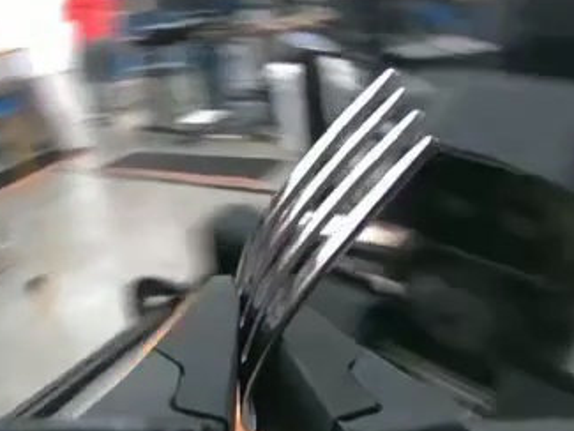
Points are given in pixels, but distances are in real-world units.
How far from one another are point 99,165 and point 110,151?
22.1 centimetres

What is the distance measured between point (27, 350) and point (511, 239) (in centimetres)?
222.8

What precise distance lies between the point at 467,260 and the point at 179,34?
4233mm

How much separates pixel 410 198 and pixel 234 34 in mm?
4092

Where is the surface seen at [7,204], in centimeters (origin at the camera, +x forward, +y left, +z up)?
(360.2, 187.4, 7.5)

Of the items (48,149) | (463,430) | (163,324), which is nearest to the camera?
(463,430)

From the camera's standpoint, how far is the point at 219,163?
4052 millimetres

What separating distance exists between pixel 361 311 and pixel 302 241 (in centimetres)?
10.3

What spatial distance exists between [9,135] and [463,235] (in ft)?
14.145

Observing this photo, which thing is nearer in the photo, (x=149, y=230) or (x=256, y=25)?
(x=149, y=230)

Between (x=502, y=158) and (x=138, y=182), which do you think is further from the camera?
(x=138, y=182)

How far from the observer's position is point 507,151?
0.147 m

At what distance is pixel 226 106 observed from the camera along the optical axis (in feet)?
14.078

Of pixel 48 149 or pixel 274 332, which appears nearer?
pixel 274 332

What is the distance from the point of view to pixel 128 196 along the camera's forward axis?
354.9 centimetres

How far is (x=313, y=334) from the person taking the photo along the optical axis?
81mm

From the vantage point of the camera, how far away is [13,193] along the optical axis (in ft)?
12.415

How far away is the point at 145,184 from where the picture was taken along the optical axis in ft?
12.395

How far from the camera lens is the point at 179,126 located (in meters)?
4.383

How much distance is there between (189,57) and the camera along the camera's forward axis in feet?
13.697

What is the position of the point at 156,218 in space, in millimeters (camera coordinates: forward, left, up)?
(3195, 748, -15)

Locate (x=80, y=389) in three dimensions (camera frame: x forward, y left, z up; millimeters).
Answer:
(532, 200, -169)

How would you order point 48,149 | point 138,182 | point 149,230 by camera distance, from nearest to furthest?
1. point 149,230
2. point 138,182
3. point 48,149
